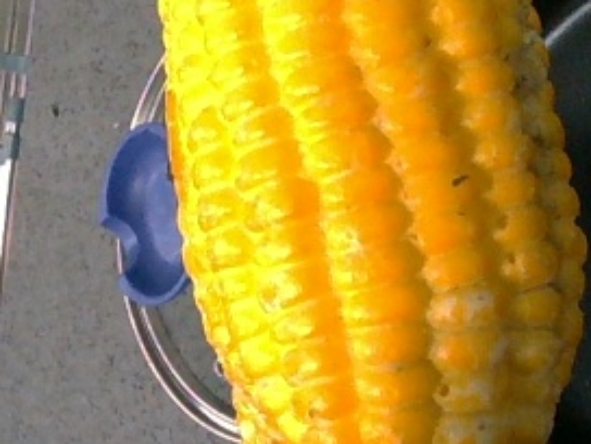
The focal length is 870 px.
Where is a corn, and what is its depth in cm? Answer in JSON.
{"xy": [385, 244], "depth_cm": 8.2}
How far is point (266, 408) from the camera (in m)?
0.09
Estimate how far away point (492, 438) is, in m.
0.08
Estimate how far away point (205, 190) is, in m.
0.09
